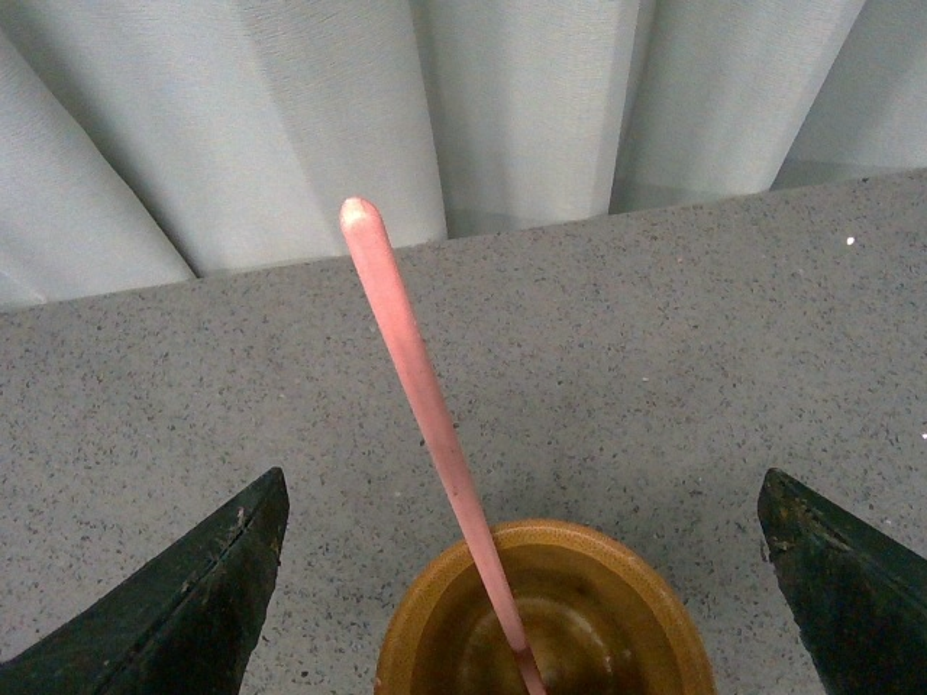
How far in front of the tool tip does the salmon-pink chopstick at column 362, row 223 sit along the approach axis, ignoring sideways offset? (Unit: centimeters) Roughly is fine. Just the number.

2

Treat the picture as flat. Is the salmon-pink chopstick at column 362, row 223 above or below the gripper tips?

above

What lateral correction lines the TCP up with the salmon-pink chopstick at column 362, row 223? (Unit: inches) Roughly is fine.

1 to the left

